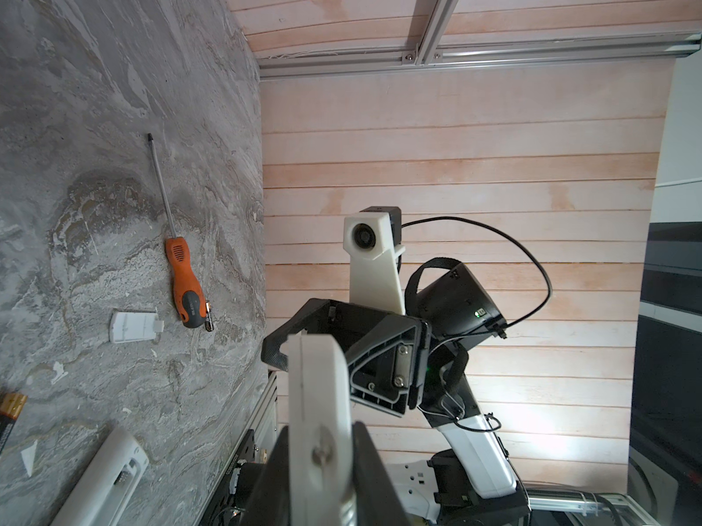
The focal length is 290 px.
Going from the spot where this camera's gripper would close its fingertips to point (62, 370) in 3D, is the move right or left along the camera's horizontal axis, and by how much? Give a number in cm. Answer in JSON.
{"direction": "left", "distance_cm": 19.5}

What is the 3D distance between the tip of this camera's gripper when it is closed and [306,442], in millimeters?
25

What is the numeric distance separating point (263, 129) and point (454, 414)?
70.0 cm

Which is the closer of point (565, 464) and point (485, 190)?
point (485, 190)

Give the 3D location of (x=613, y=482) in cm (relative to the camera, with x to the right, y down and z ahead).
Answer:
(68.3, 54.1, 83.5)

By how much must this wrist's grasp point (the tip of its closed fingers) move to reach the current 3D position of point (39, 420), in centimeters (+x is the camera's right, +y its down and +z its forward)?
(-19.5, 4.3, 7.9)

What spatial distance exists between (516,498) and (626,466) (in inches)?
26.61

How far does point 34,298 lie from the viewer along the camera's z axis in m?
0.169

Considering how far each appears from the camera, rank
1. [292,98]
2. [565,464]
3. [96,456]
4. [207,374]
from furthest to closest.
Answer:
[565,464], [292,98], [207,374], [96,456]

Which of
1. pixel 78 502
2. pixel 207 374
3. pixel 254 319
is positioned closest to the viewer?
pixel 78 502

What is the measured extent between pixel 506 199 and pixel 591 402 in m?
0.544

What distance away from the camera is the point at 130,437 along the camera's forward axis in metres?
0.226

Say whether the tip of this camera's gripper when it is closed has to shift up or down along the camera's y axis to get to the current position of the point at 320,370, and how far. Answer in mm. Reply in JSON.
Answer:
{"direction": "up", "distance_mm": 27}

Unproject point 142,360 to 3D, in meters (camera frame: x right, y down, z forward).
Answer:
(-0.207, 0.090, 0.269)

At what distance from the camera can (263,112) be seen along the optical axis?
2.389 feet

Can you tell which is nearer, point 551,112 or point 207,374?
point 207,374

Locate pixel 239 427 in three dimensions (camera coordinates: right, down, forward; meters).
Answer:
(-0.210, 0.288, 0.526)

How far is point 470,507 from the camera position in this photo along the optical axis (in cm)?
43.1

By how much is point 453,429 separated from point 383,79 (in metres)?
0.707

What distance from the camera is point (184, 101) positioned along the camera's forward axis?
34.8cm

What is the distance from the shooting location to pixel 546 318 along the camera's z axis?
31.88 inches

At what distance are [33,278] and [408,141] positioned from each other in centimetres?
73.5

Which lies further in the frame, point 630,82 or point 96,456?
point 630,82

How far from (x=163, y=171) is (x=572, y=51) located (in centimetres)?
87.0

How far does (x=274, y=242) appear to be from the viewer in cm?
76.6

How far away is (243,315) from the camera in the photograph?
547 mm

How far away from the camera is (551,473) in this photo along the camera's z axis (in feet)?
2.733
